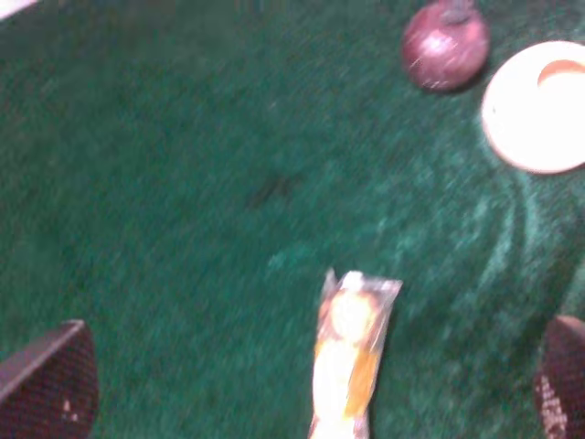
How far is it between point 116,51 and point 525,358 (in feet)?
1.22

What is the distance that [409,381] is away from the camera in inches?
15.02

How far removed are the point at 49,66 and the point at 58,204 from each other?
10.7cm

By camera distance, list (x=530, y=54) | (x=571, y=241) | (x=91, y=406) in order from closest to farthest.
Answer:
(x=91, y=406) → (x=530, y=54) → (x=571, y=241)

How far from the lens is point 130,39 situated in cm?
42.9

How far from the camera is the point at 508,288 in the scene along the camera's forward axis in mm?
395

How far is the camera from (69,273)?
393 mm

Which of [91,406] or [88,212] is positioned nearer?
[91,406]

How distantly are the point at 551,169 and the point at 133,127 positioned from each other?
0.979ft

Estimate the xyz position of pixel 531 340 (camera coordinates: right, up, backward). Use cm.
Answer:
(17.2, -9.4, -38.8)

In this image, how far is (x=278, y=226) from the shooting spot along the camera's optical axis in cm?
40.2

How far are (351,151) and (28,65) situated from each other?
25.0 cm

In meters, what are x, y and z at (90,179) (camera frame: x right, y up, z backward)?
(-0.141, 0.019, -0.407)

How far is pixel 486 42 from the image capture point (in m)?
0.38

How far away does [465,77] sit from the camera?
15.34 inches

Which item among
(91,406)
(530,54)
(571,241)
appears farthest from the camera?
(571,241)

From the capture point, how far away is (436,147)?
41.4 centimetres

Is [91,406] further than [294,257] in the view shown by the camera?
No

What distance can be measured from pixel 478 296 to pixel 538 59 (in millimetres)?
165

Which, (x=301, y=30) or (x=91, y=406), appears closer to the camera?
(x=91, y=406)

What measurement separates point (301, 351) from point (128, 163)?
7.25 inches

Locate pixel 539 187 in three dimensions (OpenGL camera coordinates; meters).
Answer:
(0.187, 0.013, -0.409)

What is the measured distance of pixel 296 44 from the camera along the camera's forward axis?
0.43 metres
